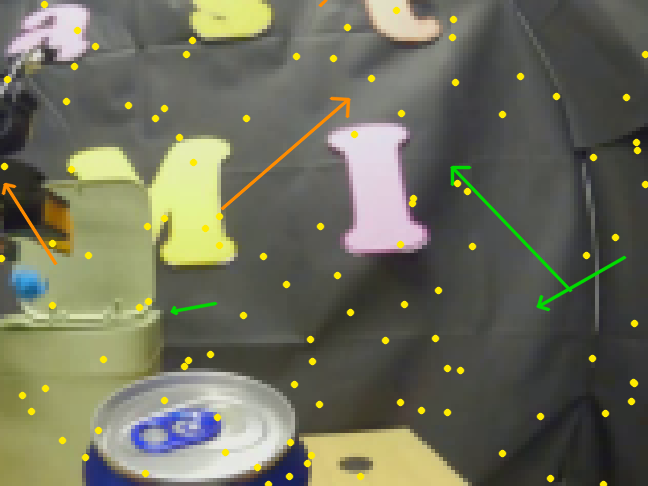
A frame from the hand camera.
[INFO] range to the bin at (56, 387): 30.2 cm
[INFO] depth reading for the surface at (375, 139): 86.1 cm
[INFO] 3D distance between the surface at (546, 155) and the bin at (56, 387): 100.5 cm
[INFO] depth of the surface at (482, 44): 89.6 cm
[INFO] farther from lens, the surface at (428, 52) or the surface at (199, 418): the surface at (428, 52)
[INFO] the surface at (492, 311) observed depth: 83.0 cm
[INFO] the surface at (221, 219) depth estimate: 84.0 cm
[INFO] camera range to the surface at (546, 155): 86.7 cm
